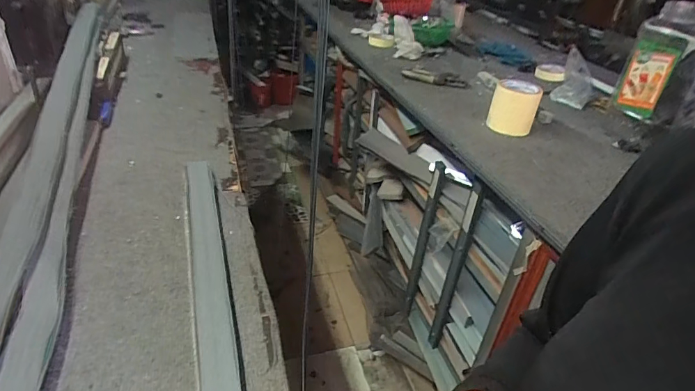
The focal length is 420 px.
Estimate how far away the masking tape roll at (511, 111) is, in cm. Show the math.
Edge pixels: (522, 80), (504, 135)
Real size ~ 12.6 cm
Size in pixels = sqrt((522 - 504)**2 + (135 - 80)**2) = 58 px
Distance = focal length * real size / size in pixels = 420 * 12.6 / 58 = 91.2 cm
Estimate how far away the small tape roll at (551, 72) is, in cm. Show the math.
Edge pixels: (534, 70), (565, 74)
Real size ~ 9.4 cm
Size in pixels = sqrt((565 - 534)**2 + (74 - 70)**2) = 31 px
Distance = focal length * real size / size in pixels = 420 * 9.4 / 31 = 127.4 cm
